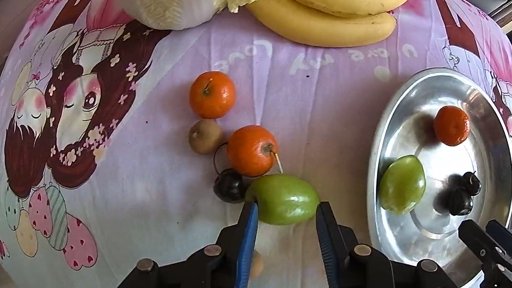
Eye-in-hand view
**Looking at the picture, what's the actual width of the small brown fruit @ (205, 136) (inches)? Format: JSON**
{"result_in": 1}

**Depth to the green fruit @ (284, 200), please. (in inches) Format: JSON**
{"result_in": 6}

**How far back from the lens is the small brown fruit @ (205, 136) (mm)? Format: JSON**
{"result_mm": 155}

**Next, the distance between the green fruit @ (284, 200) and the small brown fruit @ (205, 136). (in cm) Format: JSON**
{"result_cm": 7}

